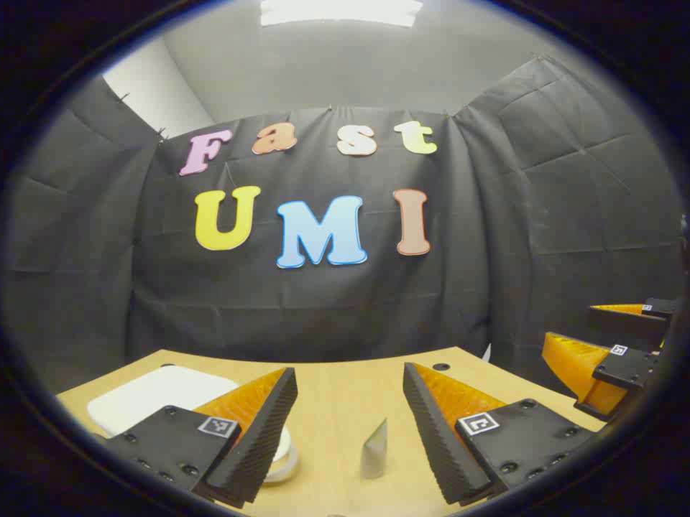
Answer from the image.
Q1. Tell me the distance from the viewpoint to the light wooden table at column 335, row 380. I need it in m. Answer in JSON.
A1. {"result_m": 0.555}

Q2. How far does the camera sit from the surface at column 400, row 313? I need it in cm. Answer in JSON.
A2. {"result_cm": 93.4}

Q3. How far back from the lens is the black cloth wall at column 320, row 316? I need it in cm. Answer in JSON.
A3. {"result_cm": 92.2}

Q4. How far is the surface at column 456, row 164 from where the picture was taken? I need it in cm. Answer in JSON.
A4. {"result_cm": 96.7}

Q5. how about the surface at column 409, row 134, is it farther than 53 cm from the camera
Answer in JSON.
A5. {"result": true}

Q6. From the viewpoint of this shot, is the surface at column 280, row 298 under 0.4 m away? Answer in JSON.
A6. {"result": false}

